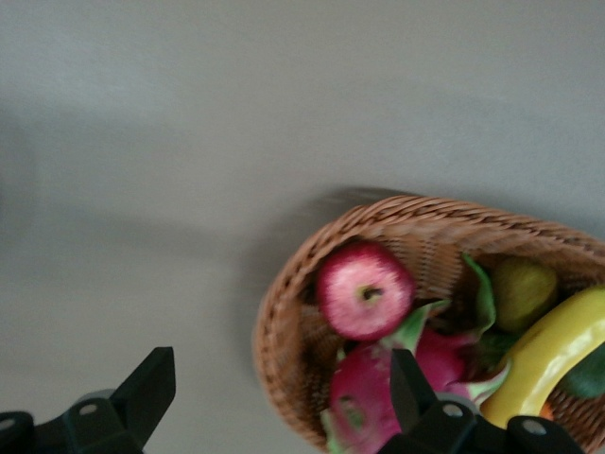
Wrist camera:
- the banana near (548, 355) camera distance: 27.6 cm
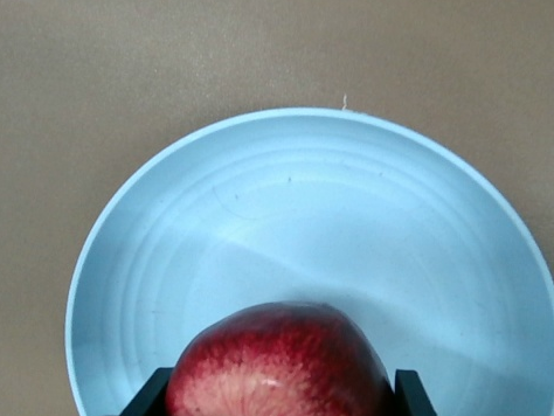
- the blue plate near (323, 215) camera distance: 19.1 cm
